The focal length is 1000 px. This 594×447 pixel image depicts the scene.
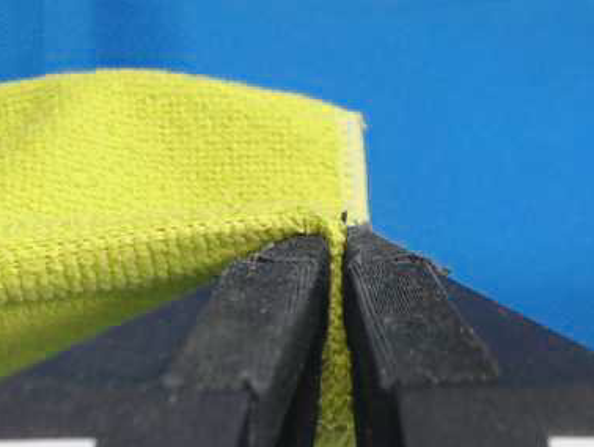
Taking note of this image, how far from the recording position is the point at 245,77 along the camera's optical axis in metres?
0.252

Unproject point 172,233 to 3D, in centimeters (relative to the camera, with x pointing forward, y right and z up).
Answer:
(15.2, -1.9, -0.2)

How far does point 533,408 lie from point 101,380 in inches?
1.30

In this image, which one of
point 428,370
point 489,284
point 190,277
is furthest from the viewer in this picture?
point 489,284

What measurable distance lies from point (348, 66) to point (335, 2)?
21mm

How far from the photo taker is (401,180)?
0.800 ft

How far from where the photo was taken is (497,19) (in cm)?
26.9

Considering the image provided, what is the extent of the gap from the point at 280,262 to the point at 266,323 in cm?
2.9

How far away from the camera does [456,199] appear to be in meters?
0.243

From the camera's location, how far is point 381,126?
0.820 ft

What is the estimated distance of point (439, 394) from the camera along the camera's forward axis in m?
0.075

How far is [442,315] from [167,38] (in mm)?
173

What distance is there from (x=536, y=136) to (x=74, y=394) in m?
0.198

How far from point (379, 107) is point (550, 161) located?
0.149ft

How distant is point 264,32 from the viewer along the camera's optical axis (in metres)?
0.259

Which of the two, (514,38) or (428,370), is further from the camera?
(514,38)

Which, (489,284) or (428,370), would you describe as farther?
(489,284)

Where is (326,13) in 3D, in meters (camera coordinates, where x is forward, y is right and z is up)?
(0.263, 0.008, 0.055)

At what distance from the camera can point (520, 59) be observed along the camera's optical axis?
264 mm

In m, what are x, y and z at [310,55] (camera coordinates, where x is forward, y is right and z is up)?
(0.257, 0.003, 0.043)

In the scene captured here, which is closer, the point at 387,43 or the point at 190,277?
the point at 190,277

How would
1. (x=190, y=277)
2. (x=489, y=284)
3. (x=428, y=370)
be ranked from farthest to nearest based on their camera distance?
(x=489, y=284) → (x=190, y=277) → (x=428, y=370)

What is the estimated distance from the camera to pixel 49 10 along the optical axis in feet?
0.833
